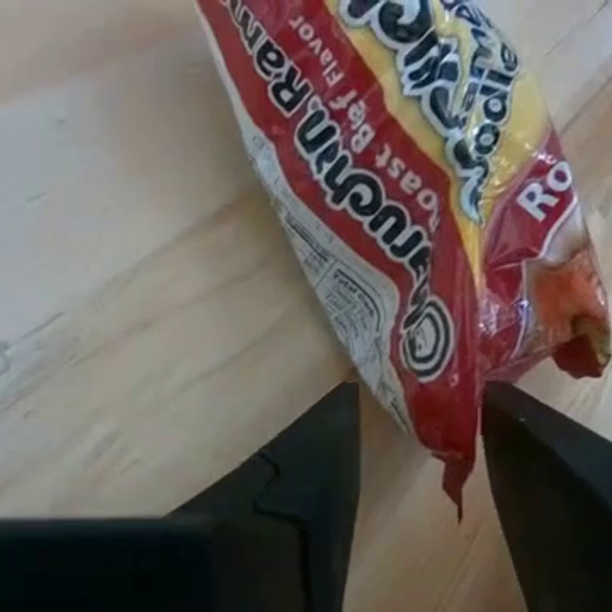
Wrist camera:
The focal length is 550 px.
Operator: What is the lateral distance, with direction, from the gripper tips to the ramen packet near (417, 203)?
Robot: Approximately 3 mm to the left.
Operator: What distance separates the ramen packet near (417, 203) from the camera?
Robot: Its depth is about 103 mm.
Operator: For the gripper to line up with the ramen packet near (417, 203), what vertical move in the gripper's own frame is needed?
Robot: That's 39 mm up, gripper frame.
